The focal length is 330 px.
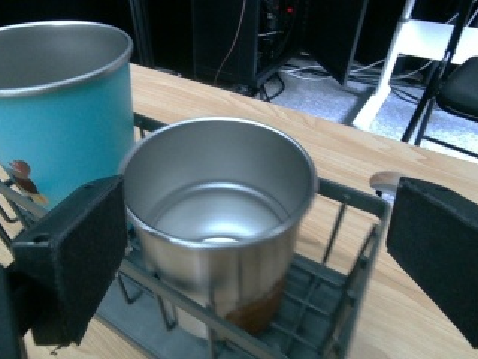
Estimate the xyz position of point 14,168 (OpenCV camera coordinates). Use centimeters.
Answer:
(-10.4, -0.5, 14.5)

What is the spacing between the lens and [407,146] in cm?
37.2

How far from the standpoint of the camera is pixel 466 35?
1.367 m

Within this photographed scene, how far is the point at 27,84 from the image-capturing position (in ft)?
0.585

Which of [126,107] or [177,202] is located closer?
[126,107]

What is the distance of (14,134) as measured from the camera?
0.419 feet

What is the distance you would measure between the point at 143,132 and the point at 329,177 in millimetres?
191

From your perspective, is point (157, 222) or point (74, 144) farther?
point (157, 222)

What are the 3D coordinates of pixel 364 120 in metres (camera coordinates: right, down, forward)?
(0.575, -0.273, 1.524)

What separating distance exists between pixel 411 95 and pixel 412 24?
0.401 meters

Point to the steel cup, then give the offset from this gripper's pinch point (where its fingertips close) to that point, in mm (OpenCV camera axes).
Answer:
(223, 217), offset (-13, 16, 81)

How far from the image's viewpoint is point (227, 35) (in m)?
1.477

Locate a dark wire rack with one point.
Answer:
(326, 298)

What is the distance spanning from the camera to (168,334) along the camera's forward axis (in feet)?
0.619

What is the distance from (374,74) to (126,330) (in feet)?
6.705

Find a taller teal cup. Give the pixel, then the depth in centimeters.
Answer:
[39, 113], 12.3 centimeters

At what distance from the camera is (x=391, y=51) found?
1.551 m

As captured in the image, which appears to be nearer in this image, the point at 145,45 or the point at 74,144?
the point at 74,144

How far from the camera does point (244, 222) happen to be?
19.2 centimetres

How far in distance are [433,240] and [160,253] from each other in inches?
3.33
